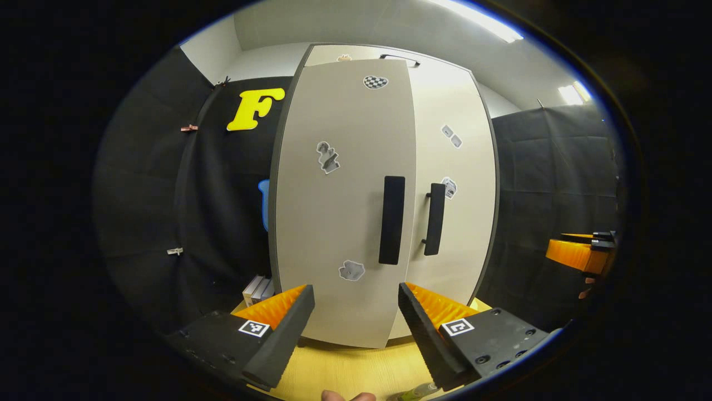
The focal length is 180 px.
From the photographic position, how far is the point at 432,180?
0.28 metres

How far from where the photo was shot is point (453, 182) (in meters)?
0.30

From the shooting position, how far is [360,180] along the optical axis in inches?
10.65

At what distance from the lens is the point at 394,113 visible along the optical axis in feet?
0.81

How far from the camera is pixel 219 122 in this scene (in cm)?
68.5

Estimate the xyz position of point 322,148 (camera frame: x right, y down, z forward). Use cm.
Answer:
(-5.7, -10.9, 29.6)

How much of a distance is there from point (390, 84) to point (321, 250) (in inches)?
14.25

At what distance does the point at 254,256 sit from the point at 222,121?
2.858 ft

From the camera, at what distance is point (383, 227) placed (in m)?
0.23

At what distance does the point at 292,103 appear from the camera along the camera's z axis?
32.9 centimetres

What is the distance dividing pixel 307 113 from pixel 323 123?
2.23 inches

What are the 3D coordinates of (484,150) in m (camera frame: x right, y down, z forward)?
(0.323, -0.151, 0.338)

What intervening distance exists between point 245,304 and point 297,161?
2.362 ft

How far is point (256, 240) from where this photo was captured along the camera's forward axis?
2.530 feet

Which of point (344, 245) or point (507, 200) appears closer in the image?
point (344, 245)

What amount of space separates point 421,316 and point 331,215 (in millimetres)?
228

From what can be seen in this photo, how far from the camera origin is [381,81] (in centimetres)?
25.2

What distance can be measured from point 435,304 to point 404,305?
30mm

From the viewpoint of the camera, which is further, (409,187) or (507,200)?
(507,200)

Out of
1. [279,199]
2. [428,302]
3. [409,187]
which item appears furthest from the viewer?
[279,199]

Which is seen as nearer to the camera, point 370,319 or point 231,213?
point 370,319

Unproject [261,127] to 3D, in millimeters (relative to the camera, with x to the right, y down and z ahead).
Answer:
(-513, -470, 793)

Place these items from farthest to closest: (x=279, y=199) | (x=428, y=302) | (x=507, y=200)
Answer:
(x=507, y=200)
(x=279, y=199)
(x=428, y=302)
